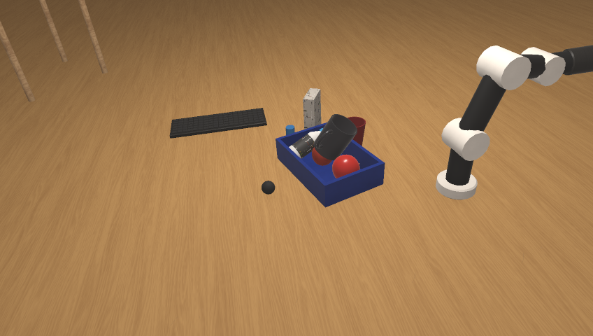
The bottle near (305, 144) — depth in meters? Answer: Roughly 1.30 m.
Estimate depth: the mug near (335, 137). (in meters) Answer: Roughly 1.18 m.
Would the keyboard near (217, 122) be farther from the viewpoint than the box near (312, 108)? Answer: Yep.
